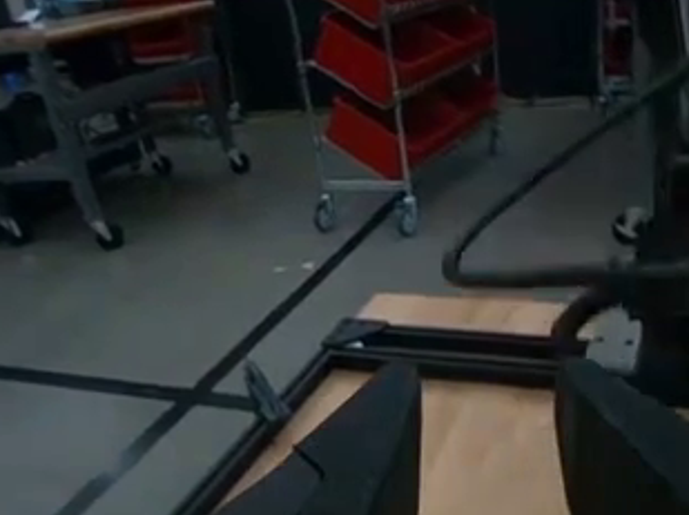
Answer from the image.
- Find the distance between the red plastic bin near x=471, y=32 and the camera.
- Maybe 3507 millimeters.
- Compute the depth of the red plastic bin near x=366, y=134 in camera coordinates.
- I'd estimate 3116 millimeters.
